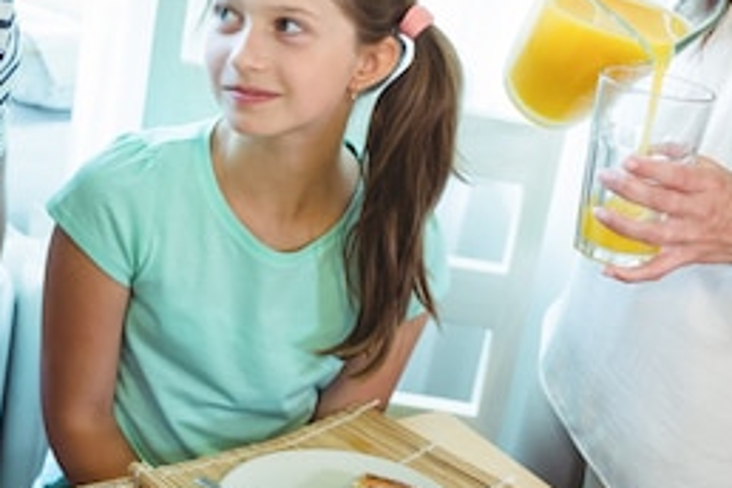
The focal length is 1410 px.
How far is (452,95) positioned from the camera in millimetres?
1720

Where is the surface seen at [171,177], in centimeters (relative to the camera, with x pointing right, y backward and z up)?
(-22, -163, 8)

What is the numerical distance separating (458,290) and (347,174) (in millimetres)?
555

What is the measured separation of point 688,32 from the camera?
1446mm

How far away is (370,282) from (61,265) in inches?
14.0

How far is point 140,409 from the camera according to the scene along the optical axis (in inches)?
66.5

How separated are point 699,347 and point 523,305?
0.68 m

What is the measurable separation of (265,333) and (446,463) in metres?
0.32

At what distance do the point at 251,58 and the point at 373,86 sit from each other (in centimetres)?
19

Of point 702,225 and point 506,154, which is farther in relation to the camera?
point 506,154

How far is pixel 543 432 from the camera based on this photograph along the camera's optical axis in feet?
5.99

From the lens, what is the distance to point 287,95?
61.6 inches

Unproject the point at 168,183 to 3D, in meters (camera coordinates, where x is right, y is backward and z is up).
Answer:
(-0.22, -1.62, 0.07)

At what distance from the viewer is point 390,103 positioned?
171cm

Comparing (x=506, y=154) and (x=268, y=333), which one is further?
(x=506, y=154)

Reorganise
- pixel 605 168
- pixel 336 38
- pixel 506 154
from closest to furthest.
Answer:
pixel 605 168 < pixel 336 38 < pixel 506 154

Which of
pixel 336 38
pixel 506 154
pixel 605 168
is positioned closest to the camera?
pixel 605 168

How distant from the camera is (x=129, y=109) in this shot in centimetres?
194

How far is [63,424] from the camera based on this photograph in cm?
161

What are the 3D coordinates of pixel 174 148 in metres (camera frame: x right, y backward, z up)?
(-0.22, -1.65, 0.11)

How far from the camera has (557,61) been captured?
1469 millimetres

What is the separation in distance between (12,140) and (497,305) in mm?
792
